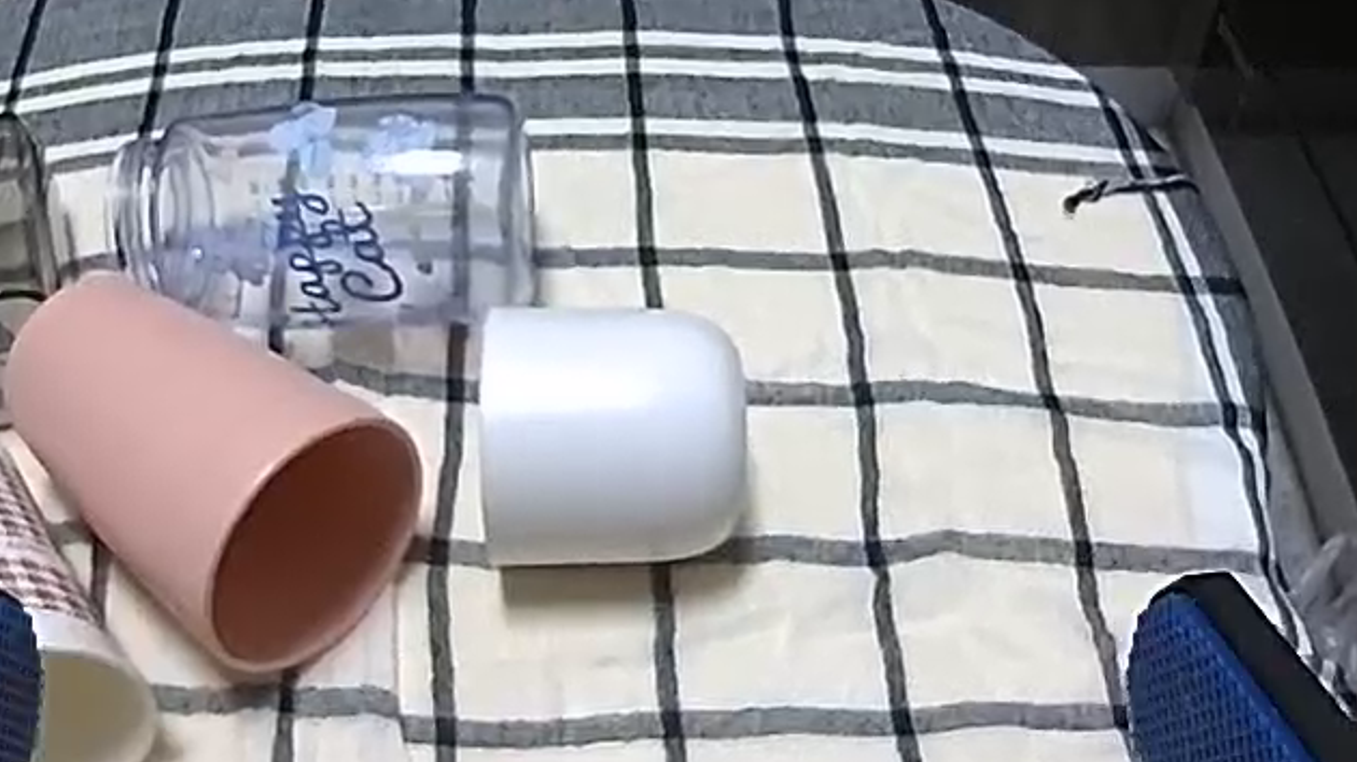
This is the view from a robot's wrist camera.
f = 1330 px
If the white cup at (614, 433) and the pink cup at (220, 466) got mixed up and traded places, where would the white cup at (614, 433) sit relative to the pink cup at (220, 466) afterward, right or left? left
Always grabbing the leftmost remaining item in view, which of the white cup at (614, 433) or the pink cup at (220, 466) gets picked second? the white cup
